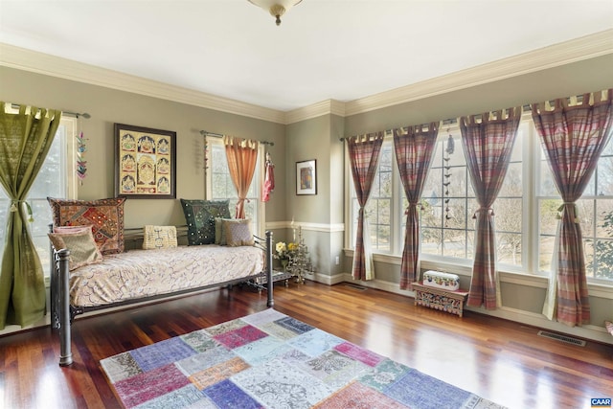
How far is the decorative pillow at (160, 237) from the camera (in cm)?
370.7
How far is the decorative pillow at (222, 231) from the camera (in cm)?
408.6
